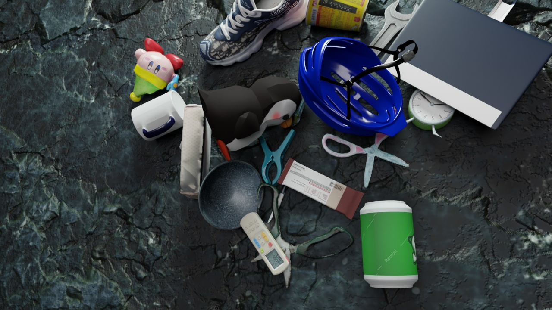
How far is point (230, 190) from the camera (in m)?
0.750
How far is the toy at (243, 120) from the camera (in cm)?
75.3
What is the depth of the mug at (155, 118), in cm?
84.3
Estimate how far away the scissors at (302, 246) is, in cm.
74.8
